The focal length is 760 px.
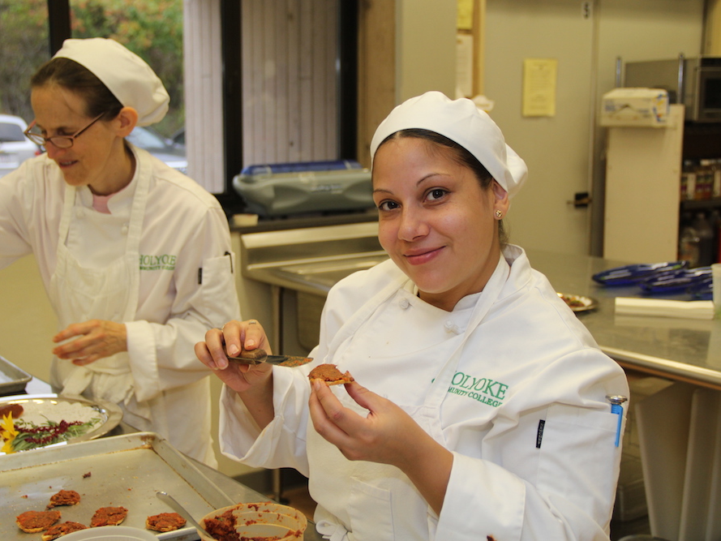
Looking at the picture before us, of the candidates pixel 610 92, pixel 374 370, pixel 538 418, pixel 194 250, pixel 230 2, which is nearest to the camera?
pixel 538 418

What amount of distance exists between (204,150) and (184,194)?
1.74 metres

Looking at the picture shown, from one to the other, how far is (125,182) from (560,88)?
347cm

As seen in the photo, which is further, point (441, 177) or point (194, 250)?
point (194, 250)

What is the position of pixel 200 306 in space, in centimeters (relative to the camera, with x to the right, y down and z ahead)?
(-43, 10, 204)

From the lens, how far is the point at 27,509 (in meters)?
1.32

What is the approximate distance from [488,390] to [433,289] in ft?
0.62

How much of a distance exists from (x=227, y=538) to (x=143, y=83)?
1.31 metres

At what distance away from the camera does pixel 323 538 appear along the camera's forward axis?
132cm

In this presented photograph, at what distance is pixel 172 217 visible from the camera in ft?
6.72

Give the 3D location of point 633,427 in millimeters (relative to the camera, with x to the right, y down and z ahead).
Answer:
(1130, 647, 3144)

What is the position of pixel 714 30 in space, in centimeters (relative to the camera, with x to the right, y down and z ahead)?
(252, -171, 542)

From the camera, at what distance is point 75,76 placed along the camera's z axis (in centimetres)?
192

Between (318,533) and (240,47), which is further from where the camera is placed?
(240,47)

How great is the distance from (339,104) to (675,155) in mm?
2103

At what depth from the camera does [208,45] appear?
3.65 m

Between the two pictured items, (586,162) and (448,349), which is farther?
(586,162)

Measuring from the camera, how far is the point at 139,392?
1.94 meters

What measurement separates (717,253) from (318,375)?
4.60m

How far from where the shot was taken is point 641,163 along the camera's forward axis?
4680 mm

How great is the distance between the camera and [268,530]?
3.87 ft

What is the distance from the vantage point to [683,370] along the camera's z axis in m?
1.94

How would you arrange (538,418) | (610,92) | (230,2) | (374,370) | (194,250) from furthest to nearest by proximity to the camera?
1. (610,92)
2. (230,2)
3. (194,250)
4. (374,370)
5. (538,418)
